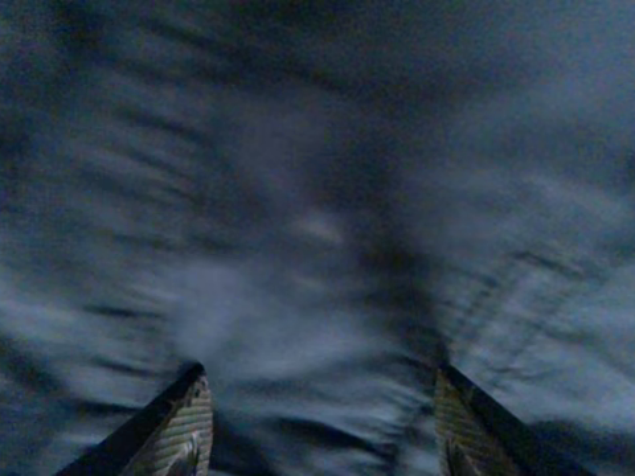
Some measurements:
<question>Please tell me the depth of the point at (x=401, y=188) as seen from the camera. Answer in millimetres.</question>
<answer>Approximately 100 mm.</answer>
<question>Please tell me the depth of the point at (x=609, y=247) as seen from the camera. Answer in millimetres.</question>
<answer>Approximately 114 mm.</answer>
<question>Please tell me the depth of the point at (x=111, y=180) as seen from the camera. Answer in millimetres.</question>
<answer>Approximately 92 mm.</answer>
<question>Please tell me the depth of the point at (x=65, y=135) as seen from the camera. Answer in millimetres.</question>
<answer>Approximately 88 mm.</answer>
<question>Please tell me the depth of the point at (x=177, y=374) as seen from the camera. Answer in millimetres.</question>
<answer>Approximately 114 mm.</answer>
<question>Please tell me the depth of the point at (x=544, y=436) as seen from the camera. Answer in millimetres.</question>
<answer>Approximately 141 mm.</answer>
